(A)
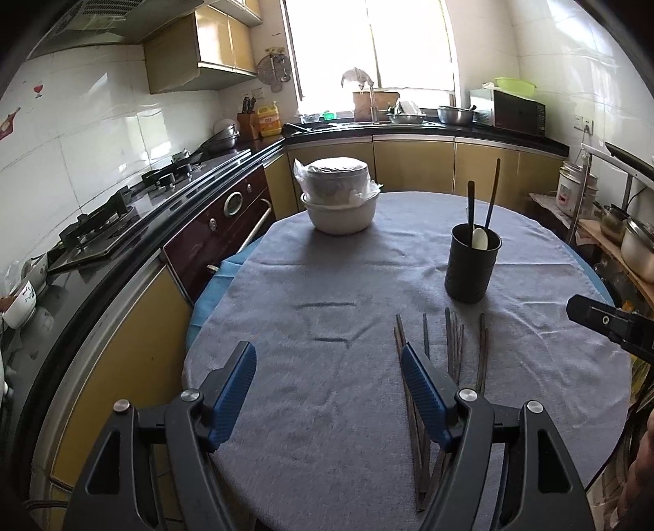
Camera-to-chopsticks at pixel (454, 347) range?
approximately 29.5 centimeters
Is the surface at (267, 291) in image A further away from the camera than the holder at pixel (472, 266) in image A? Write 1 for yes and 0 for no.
1
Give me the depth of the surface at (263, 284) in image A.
approximately 45.7 centimeters
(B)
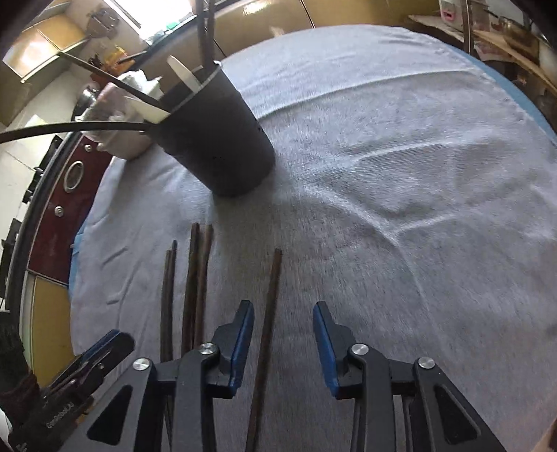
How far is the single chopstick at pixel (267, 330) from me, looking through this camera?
approximately 13.9 centimeters
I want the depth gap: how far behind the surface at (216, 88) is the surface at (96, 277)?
approximately 14.9 centimeters
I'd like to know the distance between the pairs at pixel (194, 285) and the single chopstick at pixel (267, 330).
approximately 7.7 centimeters
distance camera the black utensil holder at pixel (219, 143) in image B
approximately 15.0 centimeters
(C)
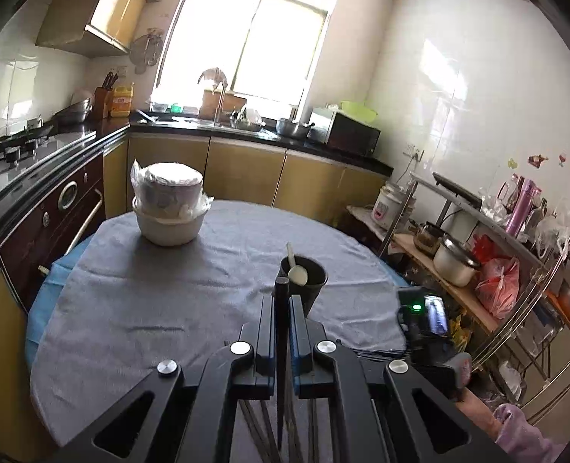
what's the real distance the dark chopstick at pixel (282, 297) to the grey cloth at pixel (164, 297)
approximately 32.8 centimeters
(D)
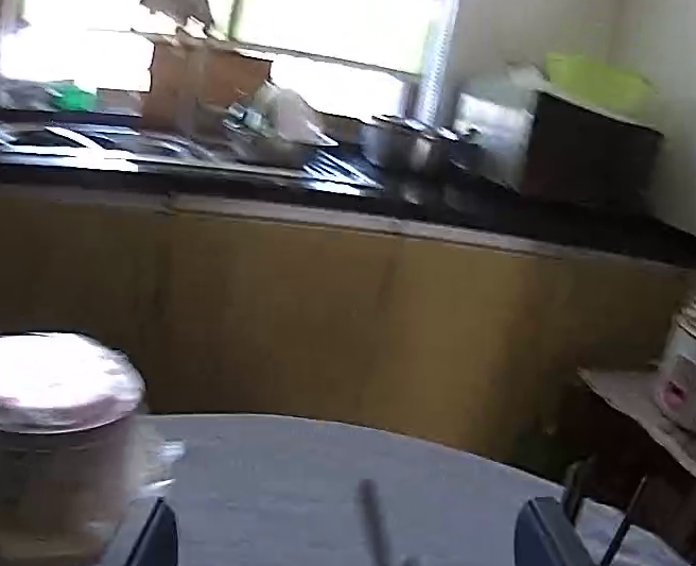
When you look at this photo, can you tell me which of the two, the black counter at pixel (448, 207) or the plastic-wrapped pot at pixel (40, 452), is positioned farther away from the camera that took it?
the black counter
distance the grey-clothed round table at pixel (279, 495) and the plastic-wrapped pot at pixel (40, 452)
approximately 27.6 centimeters
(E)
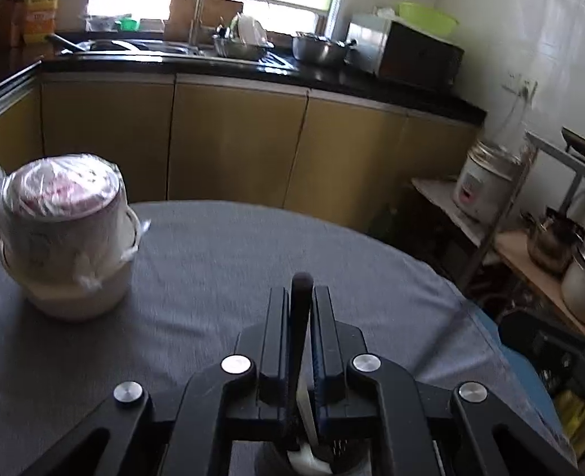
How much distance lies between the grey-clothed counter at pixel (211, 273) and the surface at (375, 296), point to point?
approximately 24.4 centimeters
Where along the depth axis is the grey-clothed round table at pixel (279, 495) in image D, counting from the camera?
approximately 57.5 centimeters
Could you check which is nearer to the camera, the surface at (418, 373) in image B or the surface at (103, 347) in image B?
the surface at (418, 373) in image B
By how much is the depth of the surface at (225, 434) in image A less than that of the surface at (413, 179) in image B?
7.2 centimeters
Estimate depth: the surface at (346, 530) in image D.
approximately 54.6 centimeters
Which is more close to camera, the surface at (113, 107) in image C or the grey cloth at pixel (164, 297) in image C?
the grey cloth at pixel (164, 297) in image C
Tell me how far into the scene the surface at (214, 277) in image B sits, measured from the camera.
approximately 17.4 centimeters
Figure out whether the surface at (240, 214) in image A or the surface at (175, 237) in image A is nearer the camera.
the surface at (175, 237) in image A
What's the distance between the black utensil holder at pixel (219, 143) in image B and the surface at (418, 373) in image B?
approximately 17.3 centimeters
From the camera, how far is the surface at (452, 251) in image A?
approximately 33.6 centimeters
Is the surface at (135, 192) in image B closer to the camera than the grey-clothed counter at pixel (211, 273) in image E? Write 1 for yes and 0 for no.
1
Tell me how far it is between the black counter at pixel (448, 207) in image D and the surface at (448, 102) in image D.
approximately 62.4 centimeters
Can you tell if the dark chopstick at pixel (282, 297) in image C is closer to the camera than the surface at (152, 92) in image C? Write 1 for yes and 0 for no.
1
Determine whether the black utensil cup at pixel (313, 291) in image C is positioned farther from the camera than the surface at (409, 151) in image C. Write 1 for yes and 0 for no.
0
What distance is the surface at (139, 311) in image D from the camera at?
approximately 110.2 centimeters
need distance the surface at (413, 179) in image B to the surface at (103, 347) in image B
approximately 26.2 centimeters
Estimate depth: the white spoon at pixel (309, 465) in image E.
approximately 19.4 centimeters
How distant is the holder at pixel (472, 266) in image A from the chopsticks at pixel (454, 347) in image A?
approximately 11.6 centimeters
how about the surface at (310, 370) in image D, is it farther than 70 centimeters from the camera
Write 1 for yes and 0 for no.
1
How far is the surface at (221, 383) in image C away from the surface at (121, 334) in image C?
approximately 32.1 centimeters
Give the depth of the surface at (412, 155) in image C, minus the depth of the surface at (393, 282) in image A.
98.0 centimeters
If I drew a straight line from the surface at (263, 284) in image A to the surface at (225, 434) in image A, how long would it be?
approximately 39.9 centimeters
